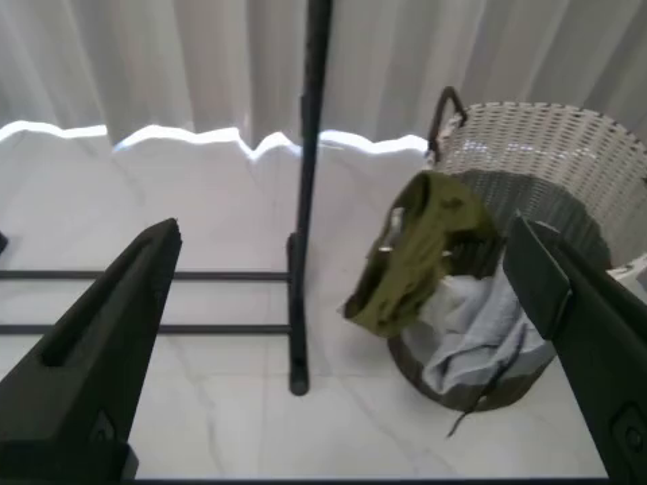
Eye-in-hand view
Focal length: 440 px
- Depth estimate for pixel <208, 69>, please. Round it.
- About 49 inches
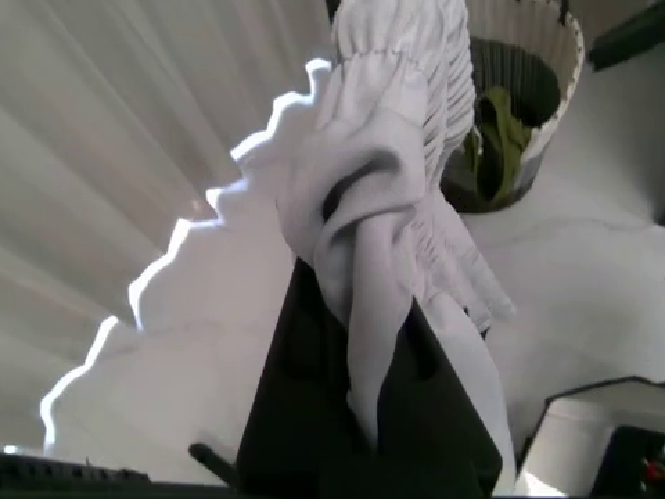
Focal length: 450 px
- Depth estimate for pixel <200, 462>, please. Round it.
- About 42 inches
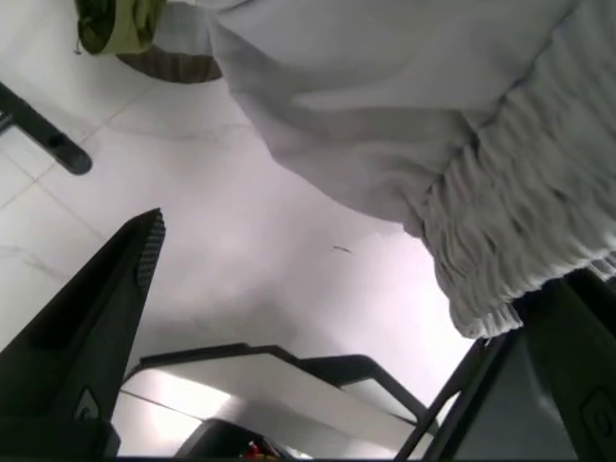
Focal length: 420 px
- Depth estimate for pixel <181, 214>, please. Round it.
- About 28 inches
